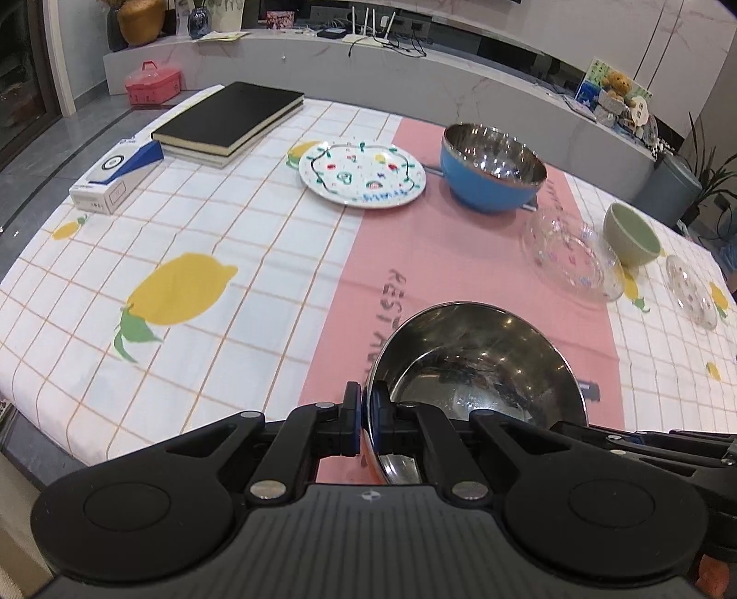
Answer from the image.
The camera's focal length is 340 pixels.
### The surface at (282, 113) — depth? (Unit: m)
0.447 m

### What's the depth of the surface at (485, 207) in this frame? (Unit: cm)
36.3 cm

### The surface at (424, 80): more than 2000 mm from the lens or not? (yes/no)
no

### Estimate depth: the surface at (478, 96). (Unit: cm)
126.0 cm

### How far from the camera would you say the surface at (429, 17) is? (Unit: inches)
47.2 in

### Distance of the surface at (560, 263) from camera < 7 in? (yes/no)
no

